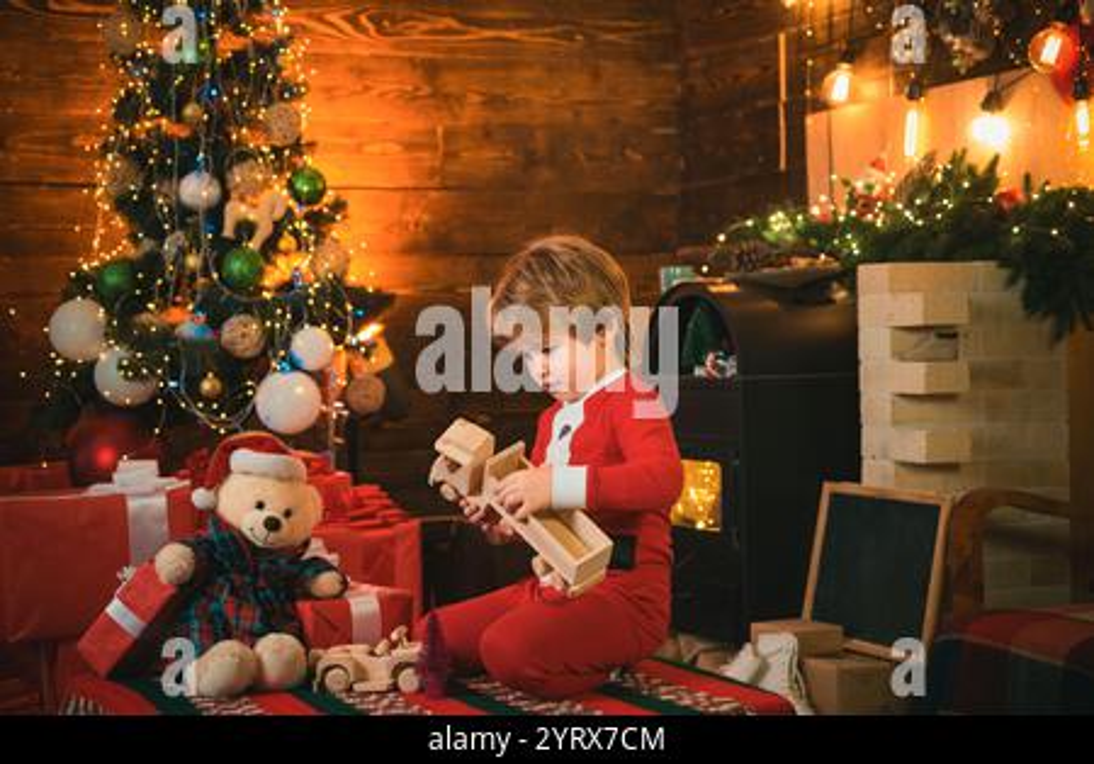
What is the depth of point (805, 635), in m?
3.797
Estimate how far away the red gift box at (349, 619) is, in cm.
329.5
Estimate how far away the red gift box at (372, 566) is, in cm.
427.7
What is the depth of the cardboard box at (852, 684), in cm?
367.4
